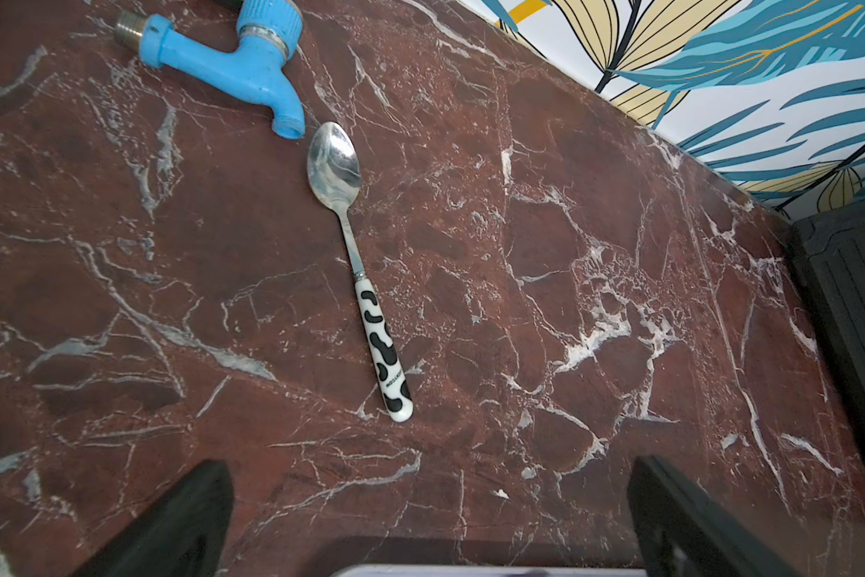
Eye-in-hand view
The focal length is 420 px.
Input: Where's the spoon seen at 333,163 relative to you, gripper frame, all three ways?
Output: 62 mm left, 4 mm up and 201 mm forward
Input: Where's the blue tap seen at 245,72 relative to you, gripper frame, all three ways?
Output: 113 mm left, 55 mm up and 211 mm forward
